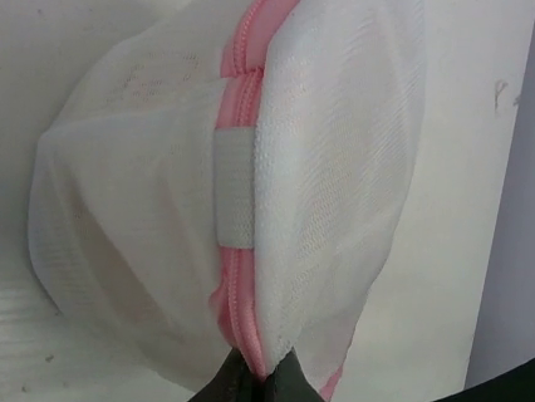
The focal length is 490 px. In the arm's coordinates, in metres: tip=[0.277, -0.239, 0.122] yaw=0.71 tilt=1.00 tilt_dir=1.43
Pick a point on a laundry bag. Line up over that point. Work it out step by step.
Laundry bag: pixel (220, 186)
Going straight down, the gripper lands at: (83, 273)
Error right in the picture: about -0.021 m (as if seen from straight overhead; perspective puts the point's pixel right of the landing spot)
Error up in the picture: about 0.049 m
Picture right, in the arm's axes = (cos(yaw), sin(yaw)) = (cos(0.71), sin(0.71)) = (0.758, 0.652)
Picture up, in the arm's axes = (-sin(yaw), cos(yaw)) = (-0.652, 0.758)
Move = error right * picture right + error up * picture up = -0.021 * (0.758, 0.652) + 0.049 * (-0.652, 0.758) = (-0.048, 0.023) m
Target = tip + move = (0.277, -0.239) + (-0.048, 0.023) = (0.229, -0.216) m
Length of the move = sqrt((-0.048)^2 + 0.023^2) = 0.053 m
Already lined up (within 0.02 m)? 0.053 >= 0.02, so no
